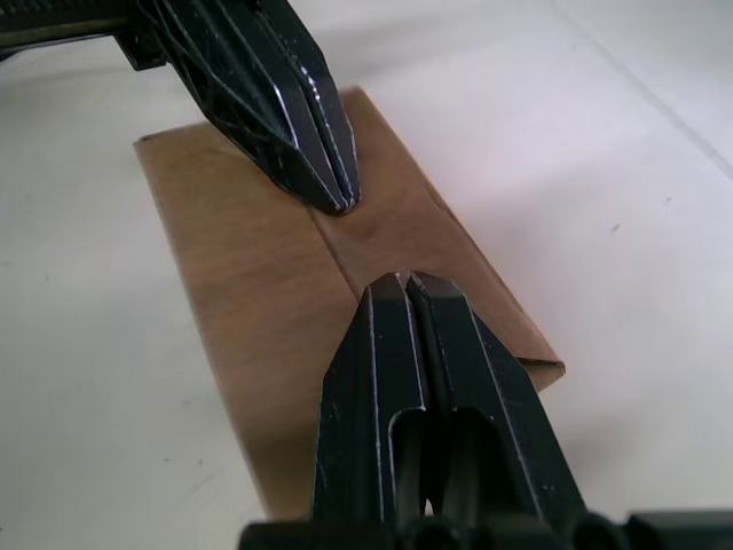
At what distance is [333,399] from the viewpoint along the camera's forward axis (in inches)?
2.51

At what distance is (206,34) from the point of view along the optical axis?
0.331ft

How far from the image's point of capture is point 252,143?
108mm

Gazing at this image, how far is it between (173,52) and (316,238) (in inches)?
2.24

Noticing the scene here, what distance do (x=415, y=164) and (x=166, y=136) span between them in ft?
0.233

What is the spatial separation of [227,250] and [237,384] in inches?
1.31

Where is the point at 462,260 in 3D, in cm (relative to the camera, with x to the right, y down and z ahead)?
(2.4, -0.3, 11.2)

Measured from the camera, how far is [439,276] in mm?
109

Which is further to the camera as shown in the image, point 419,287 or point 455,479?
point 419,287

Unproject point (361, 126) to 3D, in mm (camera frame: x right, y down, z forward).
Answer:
(-1, -44, 134)

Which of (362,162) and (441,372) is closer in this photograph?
(441,372)

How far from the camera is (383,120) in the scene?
136 millimetres

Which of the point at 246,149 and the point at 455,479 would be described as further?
the point at 246,149

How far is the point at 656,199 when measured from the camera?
0.188m

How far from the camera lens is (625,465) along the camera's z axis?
130 millimetres

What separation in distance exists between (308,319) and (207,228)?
0.037 metres

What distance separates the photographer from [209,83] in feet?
0.337

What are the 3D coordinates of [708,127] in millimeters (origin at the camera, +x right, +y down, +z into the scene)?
(168, -72, 216)

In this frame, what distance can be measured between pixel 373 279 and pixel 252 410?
40 mm

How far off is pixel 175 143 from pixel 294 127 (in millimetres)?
44

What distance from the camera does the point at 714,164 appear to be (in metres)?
0.203
